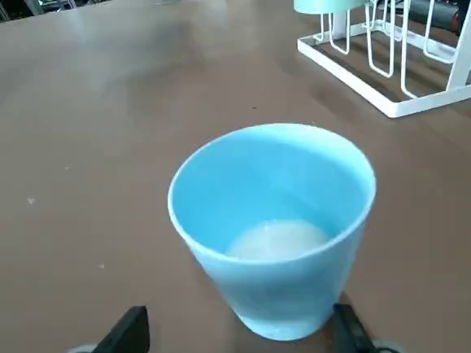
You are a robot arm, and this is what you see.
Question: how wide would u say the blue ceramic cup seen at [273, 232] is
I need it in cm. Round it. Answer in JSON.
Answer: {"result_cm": 8}

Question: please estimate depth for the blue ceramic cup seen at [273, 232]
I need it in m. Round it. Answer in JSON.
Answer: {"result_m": 0.17}

